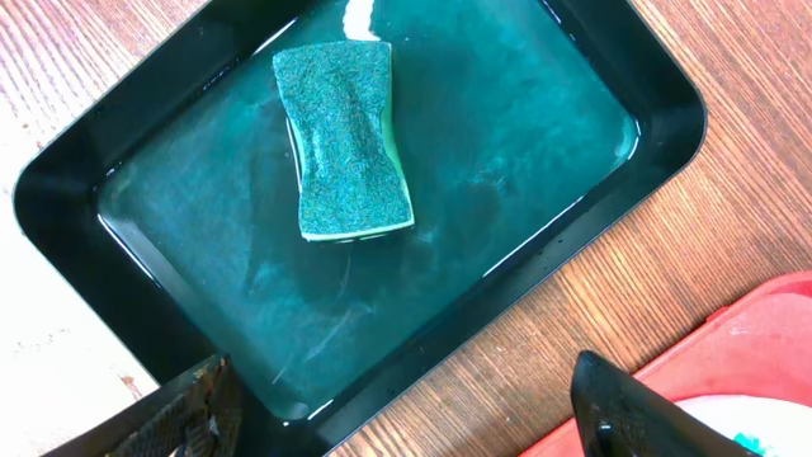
(1) Along the approach vector, what's the offset from the TCP to the black tray at column 131, row 292 (meters)? Just the number.
Solution: 0.108
(2) What's the range from the camera to the green sponge at column 334, row 75 (meters)? Just the number.
Solution: 0.189
(3) Should the hand be moved left or right to match up with the green sponge at column 334, row 75?
Solution: left
(4) For the green sponge at column 334, row 75, give the up-or-down offset from the gripper's boresight in the wrist image. Report lengths in meters.
Solution: up: 0.053
(5) Sideways adjustment for the black tray at column 131, row 292 (meters)?
Solution: left: 0.145
